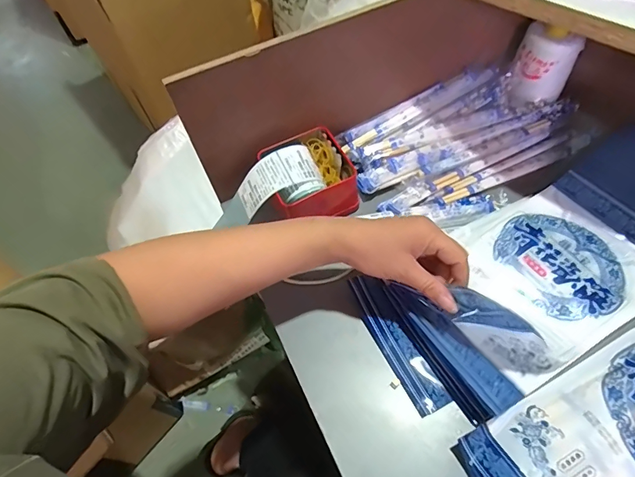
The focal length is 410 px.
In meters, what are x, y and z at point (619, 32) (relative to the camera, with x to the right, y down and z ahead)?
(0.251, -0.171, 0.340)

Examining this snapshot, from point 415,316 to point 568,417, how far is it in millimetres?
148

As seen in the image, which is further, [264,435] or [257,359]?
[257,359]

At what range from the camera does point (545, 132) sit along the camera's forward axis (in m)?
0.525

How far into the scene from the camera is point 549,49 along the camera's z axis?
19.67 inches

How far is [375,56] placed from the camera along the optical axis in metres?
0.466

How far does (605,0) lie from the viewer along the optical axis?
0.355 m

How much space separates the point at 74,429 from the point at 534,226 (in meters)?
0.459

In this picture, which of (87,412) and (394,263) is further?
(394,263)

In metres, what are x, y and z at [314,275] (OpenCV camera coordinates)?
(-0.003, 0.042, 0.463)

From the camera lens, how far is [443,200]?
1.613 ft

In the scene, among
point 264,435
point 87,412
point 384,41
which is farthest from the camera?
point 264,435

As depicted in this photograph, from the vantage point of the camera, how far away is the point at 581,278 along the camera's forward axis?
40.9 centimetres

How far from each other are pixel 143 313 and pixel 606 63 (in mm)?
597

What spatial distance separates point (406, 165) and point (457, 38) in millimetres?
161

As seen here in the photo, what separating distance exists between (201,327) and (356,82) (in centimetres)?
51.6

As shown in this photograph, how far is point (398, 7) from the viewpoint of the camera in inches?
16.91

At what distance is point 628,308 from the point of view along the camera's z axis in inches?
15.48

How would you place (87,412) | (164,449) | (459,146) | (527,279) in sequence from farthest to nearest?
(164,449) → (459,146) → (527,279) → (87,412)

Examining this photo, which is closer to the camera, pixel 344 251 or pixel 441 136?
pixel 344 251

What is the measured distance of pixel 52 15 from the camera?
189.6 centimetres

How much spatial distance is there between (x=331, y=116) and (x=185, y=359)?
1.875ft

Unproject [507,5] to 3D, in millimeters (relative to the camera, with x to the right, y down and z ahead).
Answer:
(180, -221, 387)
